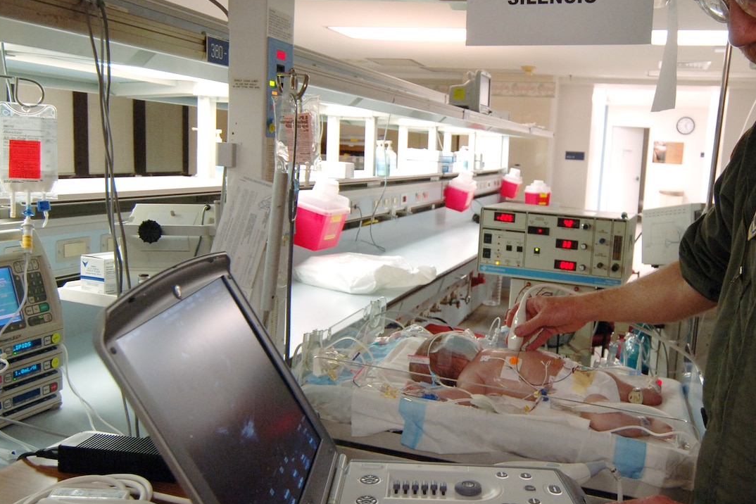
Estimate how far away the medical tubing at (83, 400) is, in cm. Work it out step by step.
Edge pixels: (61, 350), (128, 419)
Actual size ≈ 28.0 cm
Size in pixels = √((128 - 61)² + (419 - 350)²) = 96 px
Focal length ≈ 630 px
Distance = focal length × actual size / size in pixels = 630 × 28.0 / 96 = 183.8 cm
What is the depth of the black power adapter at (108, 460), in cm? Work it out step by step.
Edge pixels: (56, 459), (169, 469)
Actual size ≈ 20.4 cm
Size in pixels = √((169 - 56)² + (469 - 459)²) = 113 px
Distance = focal length × actual size / size in pixels = 630 × 20.4 / 113 = 113.7 cm
